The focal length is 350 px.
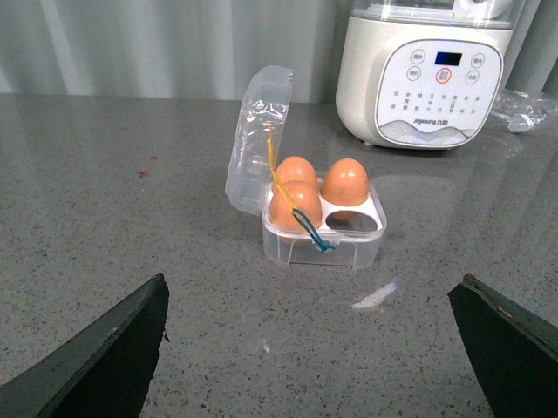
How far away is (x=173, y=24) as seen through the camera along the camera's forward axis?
2.024ft

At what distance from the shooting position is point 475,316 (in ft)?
0.295

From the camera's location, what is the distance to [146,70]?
25.94 inches

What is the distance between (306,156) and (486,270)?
26.3 cm

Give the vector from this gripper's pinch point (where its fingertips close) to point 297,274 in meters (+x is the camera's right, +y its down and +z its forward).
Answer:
(0.006, 0.025, 0.166)

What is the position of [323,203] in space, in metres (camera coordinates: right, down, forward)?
(0.038, -0.009, 0.296)

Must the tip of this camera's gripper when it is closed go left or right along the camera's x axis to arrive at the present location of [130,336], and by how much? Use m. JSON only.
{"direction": "left", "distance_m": 0.042}

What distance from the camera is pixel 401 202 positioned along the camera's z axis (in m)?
0.379

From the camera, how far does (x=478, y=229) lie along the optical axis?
1.106ft

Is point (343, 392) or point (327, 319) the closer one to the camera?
point (343, 392)

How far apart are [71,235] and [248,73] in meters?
0.481

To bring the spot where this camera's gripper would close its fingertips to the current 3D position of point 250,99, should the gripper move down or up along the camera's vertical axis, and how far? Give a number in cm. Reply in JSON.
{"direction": "up", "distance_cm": 9.2}

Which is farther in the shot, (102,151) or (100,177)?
(102,151)

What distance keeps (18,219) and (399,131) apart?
1.424 feet

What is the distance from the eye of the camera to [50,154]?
444 millimetres

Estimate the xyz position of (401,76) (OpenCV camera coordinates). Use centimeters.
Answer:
(14.7, -16.5, 41.4)

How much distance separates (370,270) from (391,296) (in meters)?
0.031

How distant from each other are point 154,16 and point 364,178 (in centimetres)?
53.2

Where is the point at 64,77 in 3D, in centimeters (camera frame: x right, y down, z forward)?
(-41.1, -26.3, 66.4)

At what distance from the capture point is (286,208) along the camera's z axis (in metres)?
0.258

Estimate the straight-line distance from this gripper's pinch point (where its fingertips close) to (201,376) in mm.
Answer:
125

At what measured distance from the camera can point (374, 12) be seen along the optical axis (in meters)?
0.434

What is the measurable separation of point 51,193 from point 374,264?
13.05 inches

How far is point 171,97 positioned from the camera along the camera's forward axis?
2.265 feet

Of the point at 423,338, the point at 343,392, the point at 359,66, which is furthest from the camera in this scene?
the point at 359,66

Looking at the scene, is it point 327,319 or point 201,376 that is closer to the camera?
point 201,376

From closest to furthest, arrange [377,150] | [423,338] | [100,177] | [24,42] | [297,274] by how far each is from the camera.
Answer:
1. [423,338]
2. [297,274]
3. [100,177]
4. [377,150]
5. [24,42]
